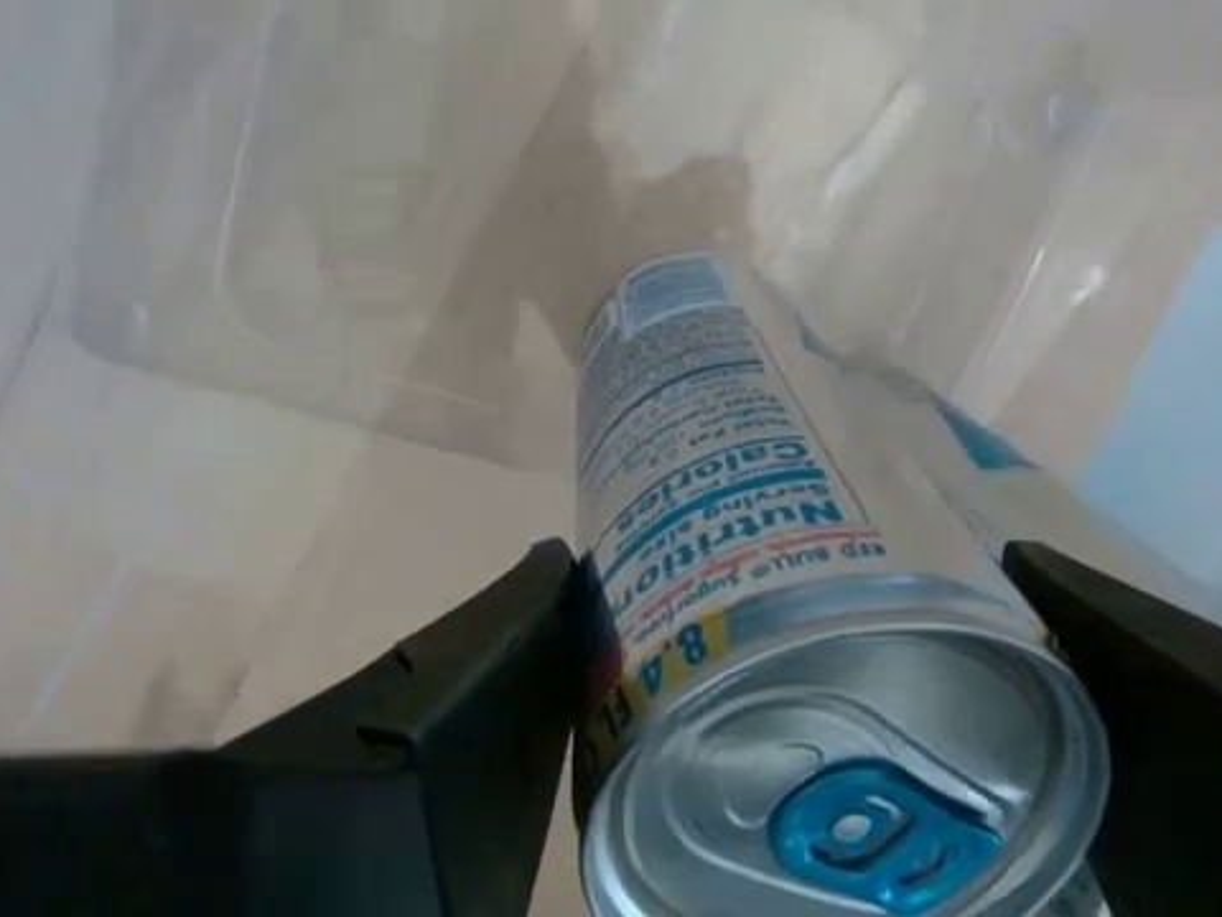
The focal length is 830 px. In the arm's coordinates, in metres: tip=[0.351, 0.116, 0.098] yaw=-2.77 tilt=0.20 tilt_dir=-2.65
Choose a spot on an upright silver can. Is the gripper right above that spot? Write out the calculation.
Upright silver can: pixel (724, 510)
Going straight down, the gripper lands at: (798, 596)
Gap right in the image ≈ -0.013 m
Gap up in the image ≈ 0.018 m
Image right, in the arm's axes = (cos(yaw), sin(yaw)) = (cos(-2.77), sin(-2.77)) = (-0.932, -0.363)
Image up, in the arm's axes = (-sin(yaw), cos(yaw)) = (0.363, -0.932)
Move = gap right × image right + gap up × image up = -0.013 × (-0.932, -0.363) + 0.018 × (0.363, -0.932) = (0.019, -0.012) m
New position = tip + move = (0.351, 0.116) + (0.019, -0.012) = (0.370, 0.104) m
Length of the move = √(0.019² + (-0.012)²) = 0.022 m
Lined up (within 0.02 m)? 0.022 ≥ 0.02, so no
